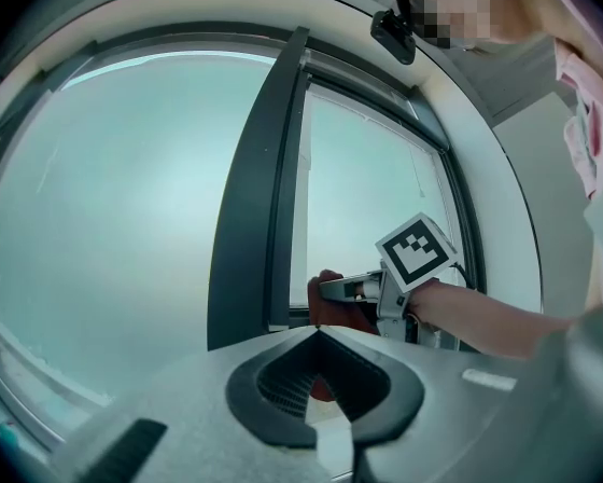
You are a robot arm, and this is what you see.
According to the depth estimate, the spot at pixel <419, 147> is 659 mm from the camera.
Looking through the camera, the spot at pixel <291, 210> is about 290 mm away.
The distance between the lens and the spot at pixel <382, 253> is 165 mm.
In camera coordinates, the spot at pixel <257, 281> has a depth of 220 mm.
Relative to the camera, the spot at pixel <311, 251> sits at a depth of 376 mm.
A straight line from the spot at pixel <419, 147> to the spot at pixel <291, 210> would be 846 mm long.
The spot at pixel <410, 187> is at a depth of 552 mm.
